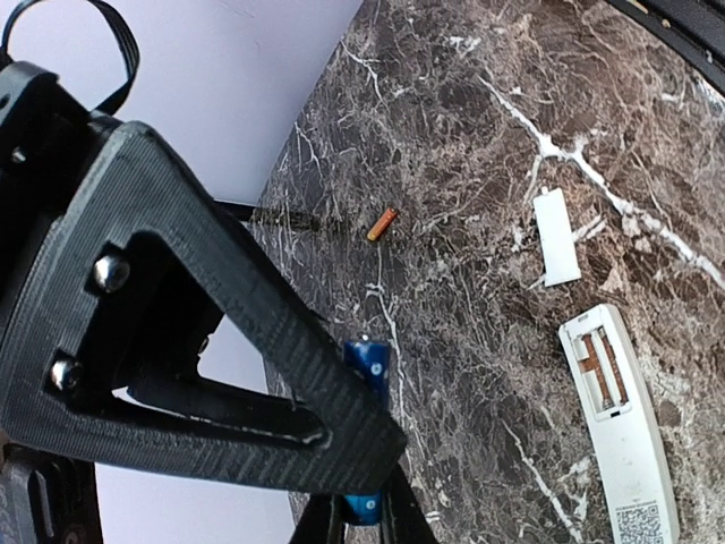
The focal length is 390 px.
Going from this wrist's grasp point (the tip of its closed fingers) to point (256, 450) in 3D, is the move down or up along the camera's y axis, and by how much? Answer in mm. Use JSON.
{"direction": "up", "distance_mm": 23}

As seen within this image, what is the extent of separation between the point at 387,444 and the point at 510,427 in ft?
0.72

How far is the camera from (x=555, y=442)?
0.698 feet

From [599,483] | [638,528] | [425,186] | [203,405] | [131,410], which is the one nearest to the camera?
[131,410]

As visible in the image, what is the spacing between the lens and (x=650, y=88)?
16.7 centimetres

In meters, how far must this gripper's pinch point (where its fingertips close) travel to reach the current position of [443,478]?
0.24

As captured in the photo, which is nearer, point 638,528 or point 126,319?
point 126,319

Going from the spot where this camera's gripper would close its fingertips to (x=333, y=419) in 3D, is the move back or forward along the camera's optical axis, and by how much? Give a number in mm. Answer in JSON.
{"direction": "back", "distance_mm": 26}

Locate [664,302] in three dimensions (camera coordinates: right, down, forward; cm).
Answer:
(17.0, 1.5, 16.5)

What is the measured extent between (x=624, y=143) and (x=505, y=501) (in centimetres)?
25.6

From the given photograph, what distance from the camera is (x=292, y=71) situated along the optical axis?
63.9 centimetres

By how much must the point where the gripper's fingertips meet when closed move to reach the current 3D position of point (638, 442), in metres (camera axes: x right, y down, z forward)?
(0.145, 0.033, 0.058)

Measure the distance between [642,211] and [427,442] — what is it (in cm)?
25.0

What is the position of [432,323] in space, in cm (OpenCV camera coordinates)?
(6.8, 4.3, 32.7)

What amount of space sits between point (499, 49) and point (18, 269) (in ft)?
1.12

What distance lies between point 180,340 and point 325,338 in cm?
5.6

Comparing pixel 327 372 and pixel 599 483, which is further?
pixel 599 483

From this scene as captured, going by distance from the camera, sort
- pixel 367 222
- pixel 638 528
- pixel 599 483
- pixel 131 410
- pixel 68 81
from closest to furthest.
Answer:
pixel 131 410 < pixel 638 528 < pixel 599 483 < pixel 367 222 < pixel 68 81

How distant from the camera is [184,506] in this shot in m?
0.51

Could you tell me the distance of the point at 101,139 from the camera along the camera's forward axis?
0.199 ft

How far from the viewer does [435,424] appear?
0.31 meters

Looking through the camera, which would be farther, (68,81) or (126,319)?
(68,81)

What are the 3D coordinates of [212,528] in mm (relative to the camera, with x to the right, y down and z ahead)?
(-228, 411, 506)

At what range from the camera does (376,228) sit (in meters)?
0.40

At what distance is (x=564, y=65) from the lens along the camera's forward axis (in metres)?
0.22

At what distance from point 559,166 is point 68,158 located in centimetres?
26.2

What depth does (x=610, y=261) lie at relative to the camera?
19.6 cm
